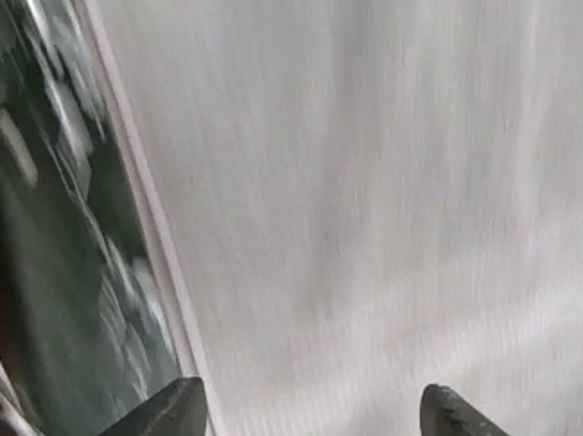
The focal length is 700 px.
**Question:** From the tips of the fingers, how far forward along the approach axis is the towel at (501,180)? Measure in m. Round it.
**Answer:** approx. 0.17 m

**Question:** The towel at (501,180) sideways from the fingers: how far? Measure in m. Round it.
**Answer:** 0.08 m to the right

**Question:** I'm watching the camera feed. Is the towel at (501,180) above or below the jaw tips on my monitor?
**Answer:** above

